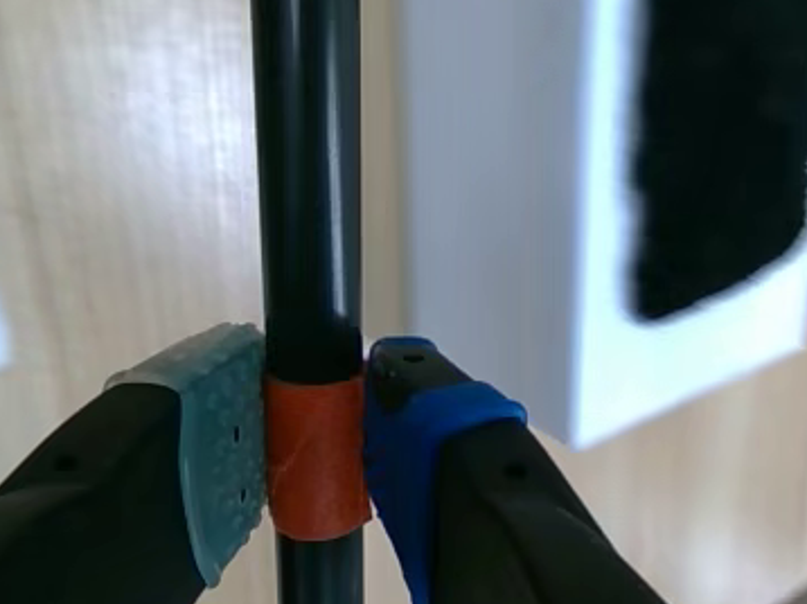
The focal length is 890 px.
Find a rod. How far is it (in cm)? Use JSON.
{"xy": [300, 143], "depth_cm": 10.8}
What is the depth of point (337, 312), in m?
0.12
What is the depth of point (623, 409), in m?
0.25
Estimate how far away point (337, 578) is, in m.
0.12
